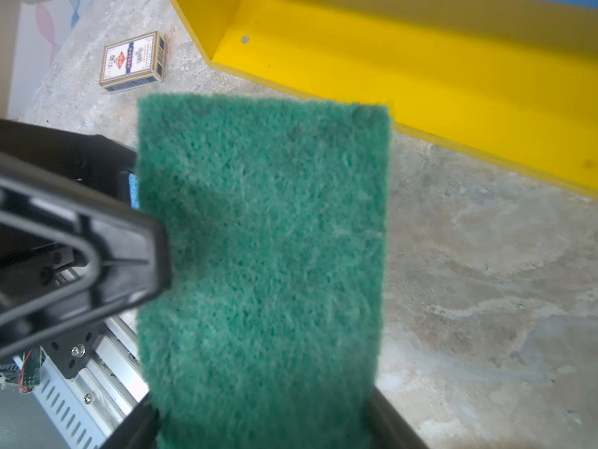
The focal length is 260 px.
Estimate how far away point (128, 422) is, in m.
0.070
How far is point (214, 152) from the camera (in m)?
0.067
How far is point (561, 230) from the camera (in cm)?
21.0
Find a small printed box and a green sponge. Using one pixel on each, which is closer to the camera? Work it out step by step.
Small printed box: at (135, 58), depth ≈ 35.1 cm
Green sponge: at (263, 179), depth ≈ 6.7 cm
Depths: 6.7 < 35.1
Closer: green sponge
